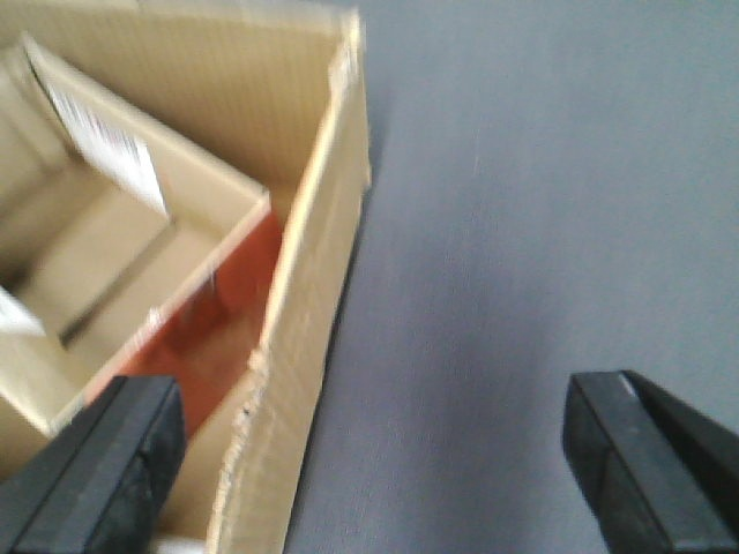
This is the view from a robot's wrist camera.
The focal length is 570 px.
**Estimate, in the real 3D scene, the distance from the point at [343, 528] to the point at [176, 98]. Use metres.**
That's roughly 0.332 metres.

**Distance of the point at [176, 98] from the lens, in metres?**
Estimated at 0.436 metres.

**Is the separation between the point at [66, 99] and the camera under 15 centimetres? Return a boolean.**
False

